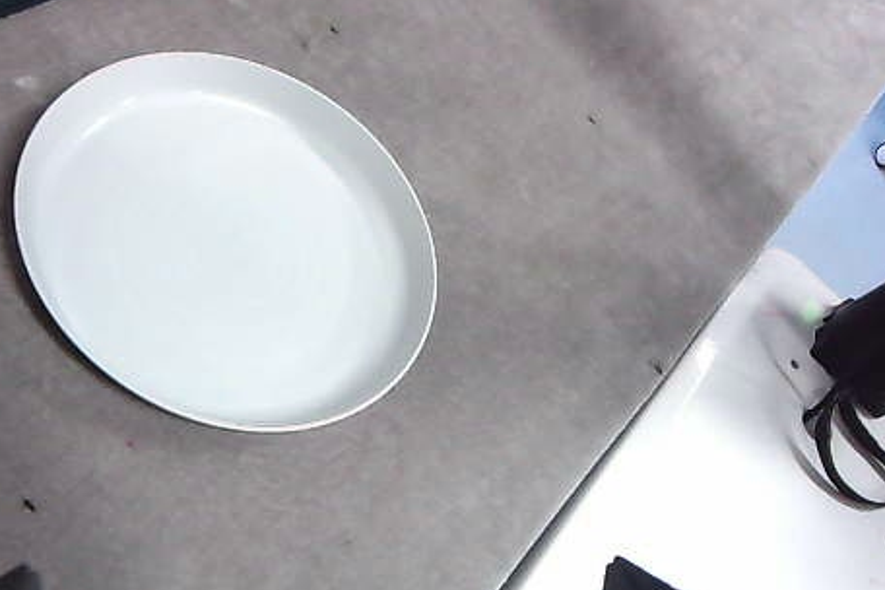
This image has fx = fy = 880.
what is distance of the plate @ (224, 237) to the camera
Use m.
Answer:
0.392 metres
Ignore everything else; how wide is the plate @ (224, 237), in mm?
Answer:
188 millimetres
